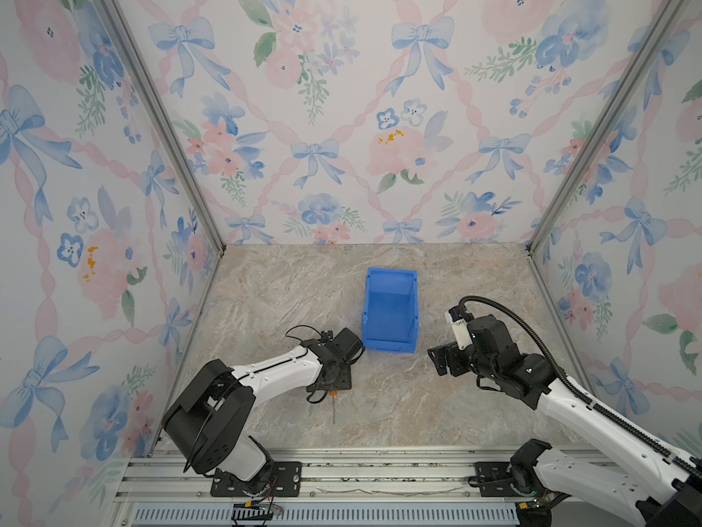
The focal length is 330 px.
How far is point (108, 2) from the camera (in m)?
0.68
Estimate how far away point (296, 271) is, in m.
1.15
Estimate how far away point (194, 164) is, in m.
1.00
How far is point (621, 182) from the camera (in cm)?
84.7
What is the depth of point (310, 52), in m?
0.78
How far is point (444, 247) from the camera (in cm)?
122.5
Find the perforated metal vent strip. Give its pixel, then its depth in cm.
(201, 515), 71.5 cm
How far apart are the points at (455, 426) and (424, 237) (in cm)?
67.3
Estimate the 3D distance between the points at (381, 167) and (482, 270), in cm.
50.3
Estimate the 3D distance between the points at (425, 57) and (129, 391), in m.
1.07
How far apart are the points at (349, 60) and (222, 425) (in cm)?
83.1
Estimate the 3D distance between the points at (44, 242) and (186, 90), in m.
0.52
